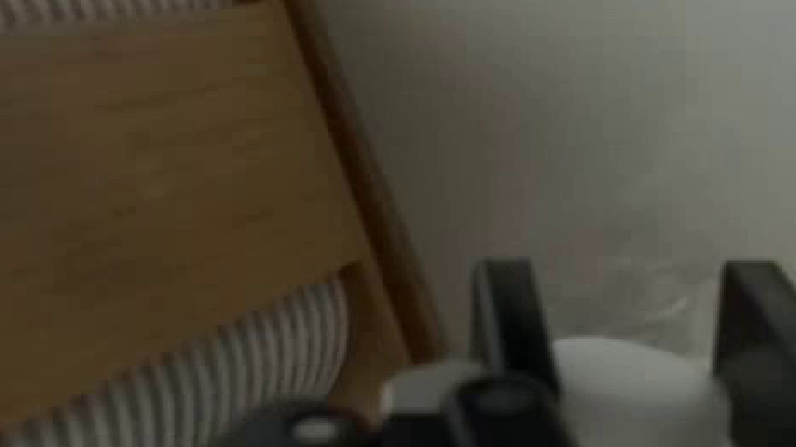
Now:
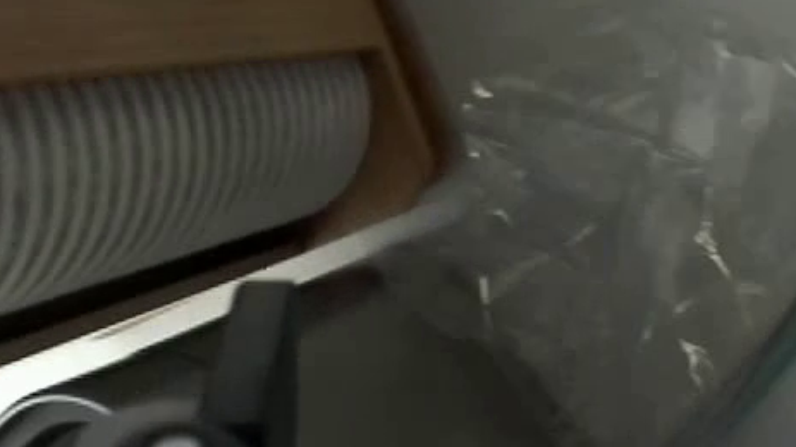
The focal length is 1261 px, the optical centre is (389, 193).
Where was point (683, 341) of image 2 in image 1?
out of view
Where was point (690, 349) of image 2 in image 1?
out of view
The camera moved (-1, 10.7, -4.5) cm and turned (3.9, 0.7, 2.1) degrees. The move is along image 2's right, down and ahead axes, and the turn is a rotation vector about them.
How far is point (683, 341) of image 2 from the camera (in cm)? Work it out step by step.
Match in image 1: out of view, so can't triangulate
Depth by eye ~ 46.2 cm
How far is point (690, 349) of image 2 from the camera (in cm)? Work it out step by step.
Match in image 1: out of view, so can't triangulate
Depth by eye ~ 46.1 cm
